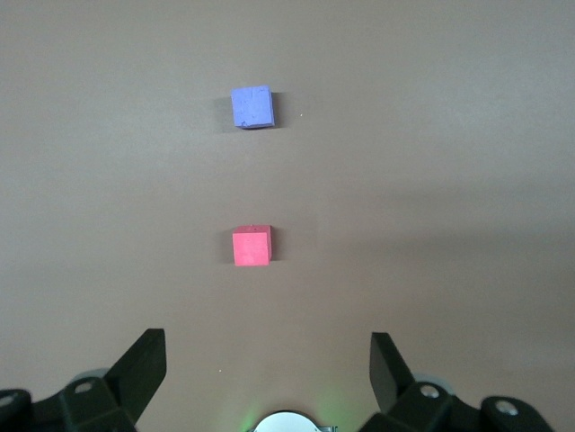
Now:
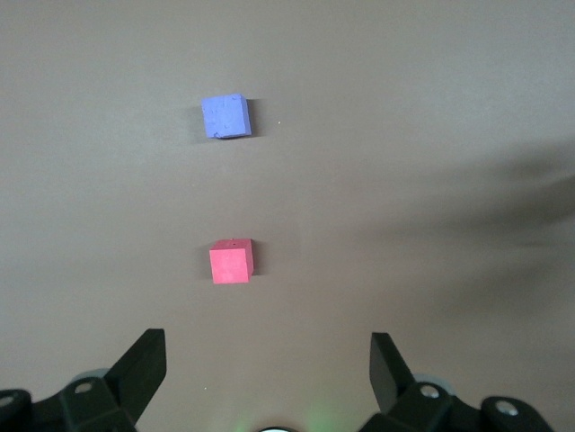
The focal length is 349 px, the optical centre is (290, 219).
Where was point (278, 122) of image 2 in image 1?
[301, 115]
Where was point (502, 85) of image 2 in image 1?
[511, 85]
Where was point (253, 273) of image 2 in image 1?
[272, 258]
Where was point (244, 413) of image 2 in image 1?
[257, 396]
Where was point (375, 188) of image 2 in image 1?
[390, 179]
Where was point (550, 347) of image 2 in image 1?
[552, 336]
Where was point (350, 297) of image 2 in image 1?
[363, 284]
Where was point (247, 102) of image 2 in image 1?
[272, 94]
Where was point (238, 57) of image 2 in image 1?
[265, 52]
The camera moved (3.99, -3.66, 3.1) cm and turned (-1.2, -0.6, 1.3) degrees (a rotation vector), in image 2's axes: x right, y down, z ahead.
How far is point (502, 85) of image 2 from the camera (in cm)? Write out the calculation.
In image 1: (511, 85)
Lens distortion: small
Corrected for the turn = (511, 85) rotated by (1.2, 0.6, -1.3) degrees = (515, 70)
Shift in y = 70 - 85 = -15 px
Pixels from centre = 70 - 219 = -149 px
Depth = (focal length * move down - pixels from centre * move ahead) / shift = (349 * (-3.66) - (-149) * 3.1) / (-15) = (-1277.34 - (-461.9)) / (-15) = -815.44 / (-15) = 54.4 cm
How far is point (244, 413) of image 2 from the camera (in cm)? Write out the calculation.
In image 1: (257, 396)
Lens distortion: small
Corrected for the turn = (257, 396) rotated by (1.2, 0.6, -1.3) degrees = (265, 387)
Shift in y = 387 - 413 = -26 px
Pixels from centre = 387 - 219 = 168 px
Depth = (focal length * move down - pixels from centre * move ahead) / shift = (349 * (-3.66) - 168 * 3.1) / (-26) = (-1277.34 - 520.8) / (-26) = -1798.14 / (-26) = 69.2 cm
